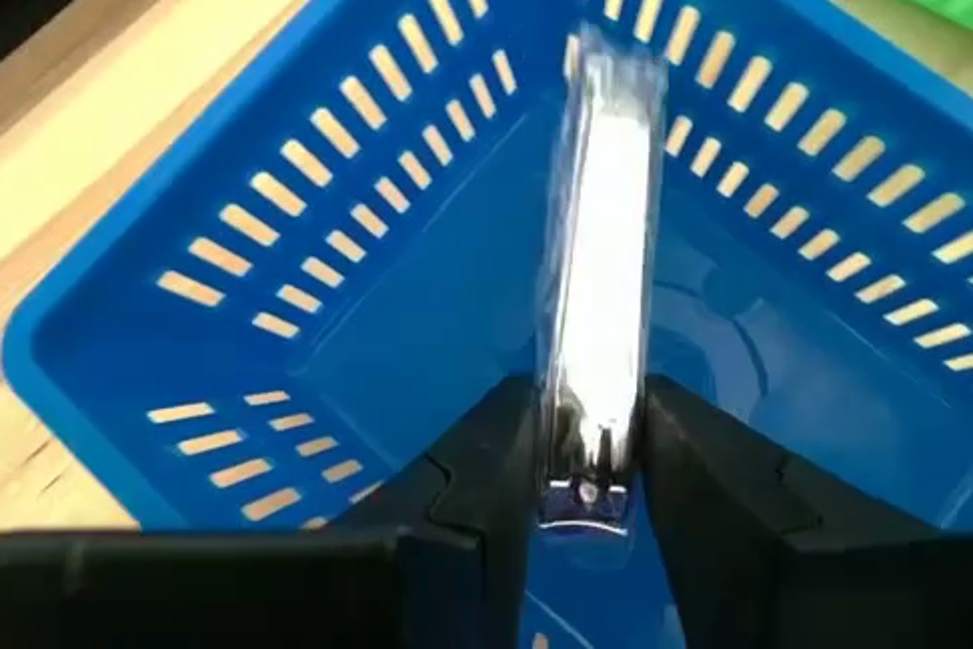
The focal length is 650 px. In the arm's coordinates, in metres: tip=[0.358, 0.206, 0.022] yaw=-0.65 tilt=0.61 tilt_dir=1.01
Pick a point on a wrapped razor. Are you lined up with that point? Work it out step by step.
Wrapped razor: pixel (599, 289)
Where the gripper would land, going straight down: (589, 407)
Offset right in the picture ~ 0.002 m
Offset up in the picture ~ 0.015 m
Picture right, in the arm's axes = (cos(yaw), sin(yaw)) = (cos(-0.65), sin(-0.65)) = (0.796, -0.605)
Picture up, in the arm's axes = (-sin(yaw), cos(yaw)) = (0.605, 0.796)
Move = offset right * picture right + offset up * picture up = 0.002 * (0.796, -0.605) + 0.015 * (0.605, 0.796) = (0.011, 0.011) m
Target = tip + move = (0.358, 0.206) + (0.011, 0.011) = (0.369, 0.217) m
Length of the move = sqrt(0.011**2 + 0.011**2) = 0.016 m
Lined up (within 0.02 m)? 0.016 < 0.02, so yes
